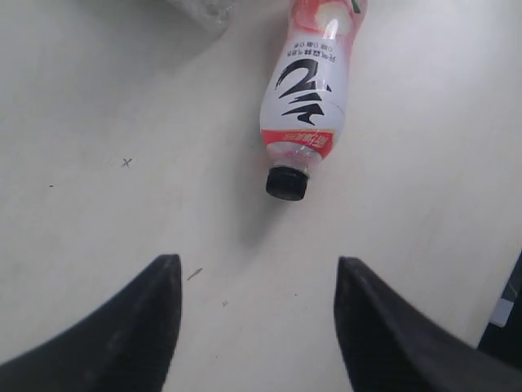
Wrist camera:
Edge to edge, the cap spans 0.030 m.
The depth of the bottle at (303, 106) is 0.288 m.
